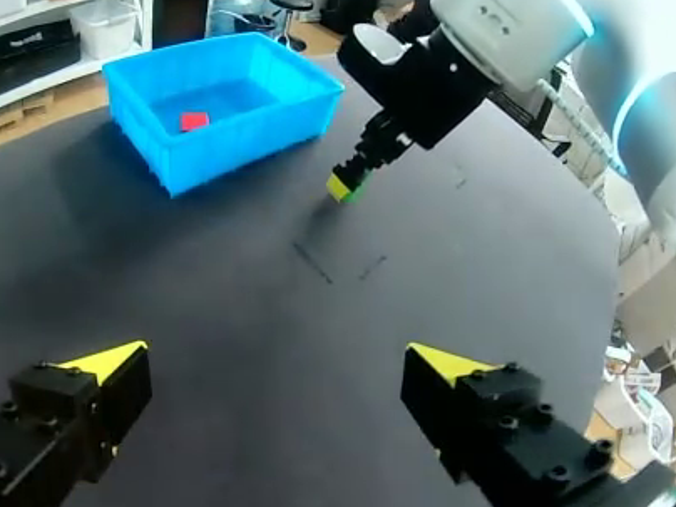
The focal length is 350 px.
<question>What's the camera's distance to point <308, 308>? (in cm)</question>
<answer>28.2 centimeters</answer>
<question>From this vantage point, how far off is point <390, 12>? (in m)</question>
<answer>2.231 meters</answer>
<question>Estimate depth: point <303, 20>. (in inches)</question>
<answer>98.2 inches</answer>
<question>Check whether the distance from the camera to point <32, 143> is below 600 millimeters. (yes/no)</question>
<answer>yes</answer>
